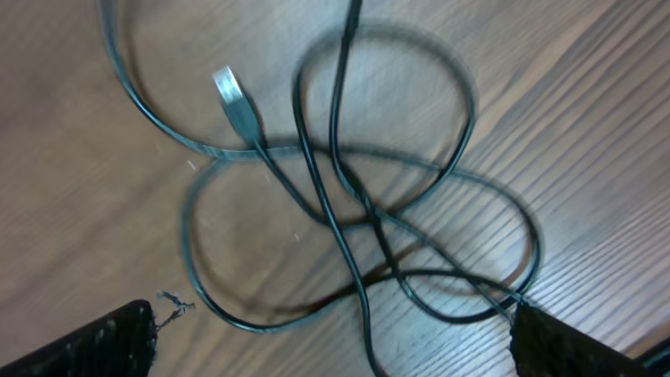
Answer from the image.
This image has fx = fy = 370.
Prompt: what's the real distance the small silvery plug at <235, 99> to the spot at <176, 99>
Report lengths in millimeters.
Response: approx. 37 mm

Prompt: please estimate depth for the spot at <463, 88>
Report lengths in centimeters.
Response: approx. 22.1 cm

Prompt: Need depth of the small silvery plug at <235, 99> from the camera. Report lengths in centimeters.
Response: approx. 22.5 cm

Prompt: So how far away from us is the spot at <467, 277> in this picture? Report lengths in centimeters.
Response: approx. 23.8 cm

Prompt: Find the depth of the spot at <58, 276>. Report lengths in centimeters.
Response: approx. 24.8 cm

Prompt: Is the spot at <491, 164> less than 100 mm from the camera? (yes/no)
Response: no

